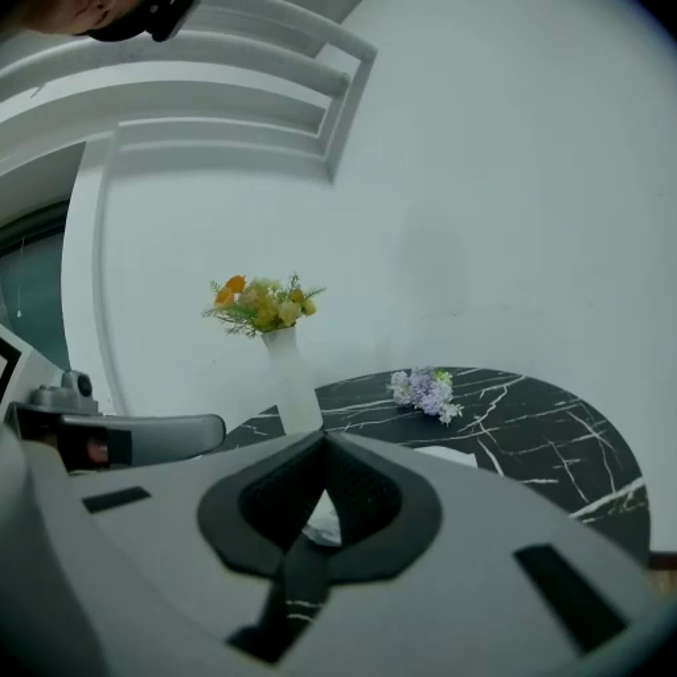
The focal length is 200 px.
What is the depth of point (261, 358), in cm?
62.5
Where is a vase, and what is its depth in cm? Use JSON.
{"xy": [296, 402], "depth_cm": 40.8}
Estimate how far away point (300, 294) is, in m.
0.443
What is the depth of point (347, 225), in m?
0.836
